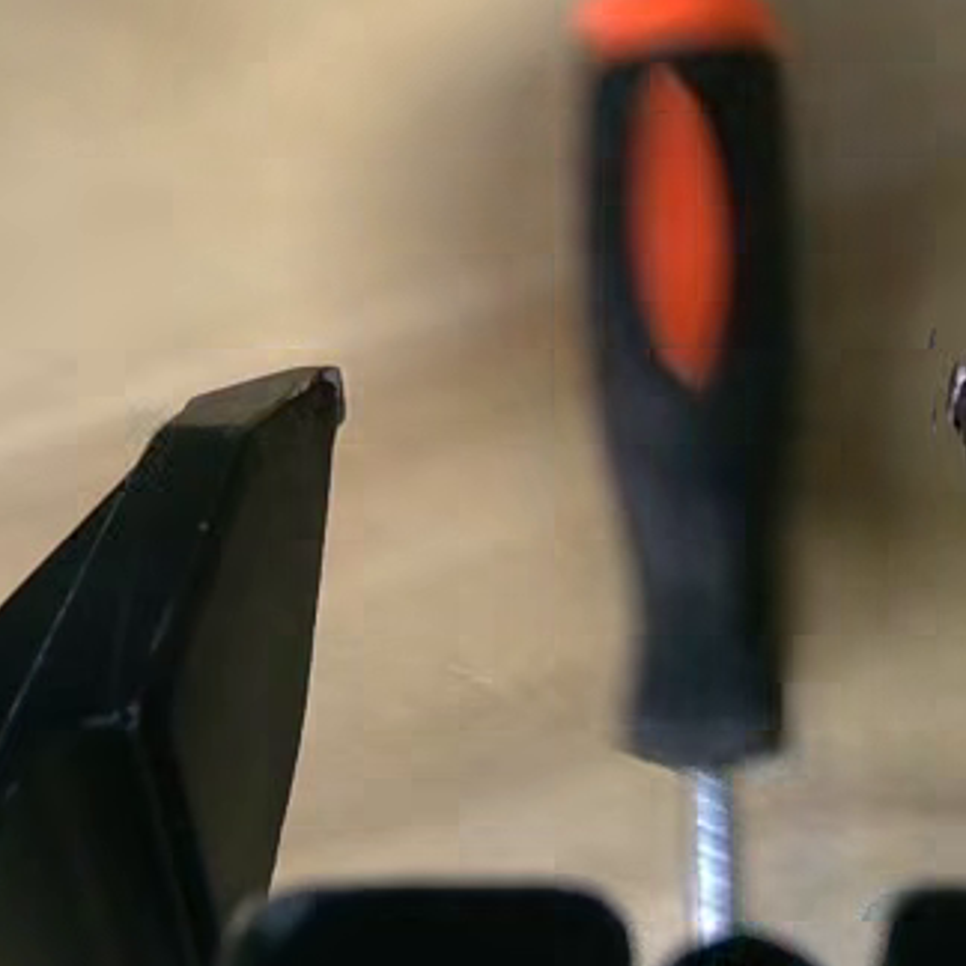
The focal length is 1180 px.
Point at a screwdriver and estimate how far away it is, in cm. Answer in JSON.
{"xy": [690, 287], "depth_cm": 12.7}
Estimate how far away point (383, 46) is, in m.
0.15
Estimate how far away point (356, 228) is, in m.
0.15
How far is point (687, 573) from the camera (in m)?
0.13
